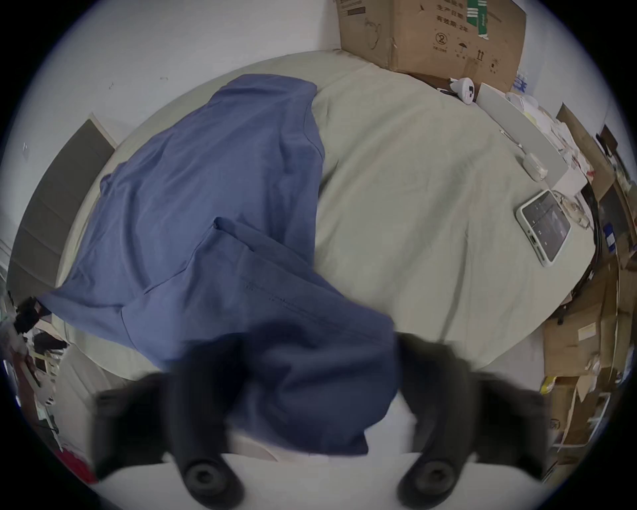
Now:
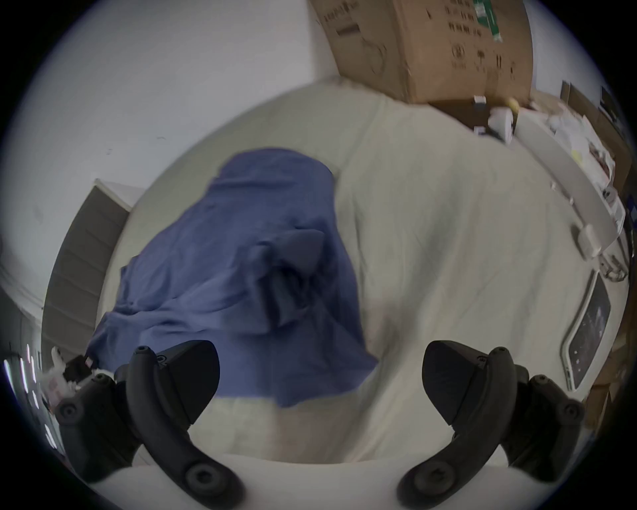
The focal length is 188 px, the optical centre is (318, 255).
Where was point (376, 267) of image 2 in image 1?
[336, 121]
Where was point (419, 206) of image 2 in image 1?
[375, 104]
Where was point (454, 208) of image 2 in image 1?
[402, 109]
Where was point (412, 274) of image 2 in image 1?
[362, 126]
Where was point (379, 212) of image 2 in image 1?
[344, 103]
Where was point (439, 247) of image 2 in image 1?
[385, 119]
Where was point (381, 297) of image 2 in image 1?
[337, 133]
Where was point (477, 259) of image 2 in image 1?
[416, 129]
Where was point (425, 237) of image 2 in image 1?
[375, 114]
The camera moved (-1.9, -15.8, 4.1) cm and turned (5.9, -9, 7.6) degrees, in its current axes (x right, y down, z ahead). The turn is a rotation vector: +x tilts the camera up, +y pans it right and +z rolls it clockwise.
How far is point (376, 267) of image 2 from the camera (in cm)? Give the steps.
In image 1: (336, 121)
Lens distortion: too large to triangulate
Depth ~ 16.4 cm
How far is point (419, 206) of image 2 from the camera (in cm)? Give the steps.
In image 1: (375, 104)
Lens distortion: too large to triangulate
Depth ~ 17.7 cm
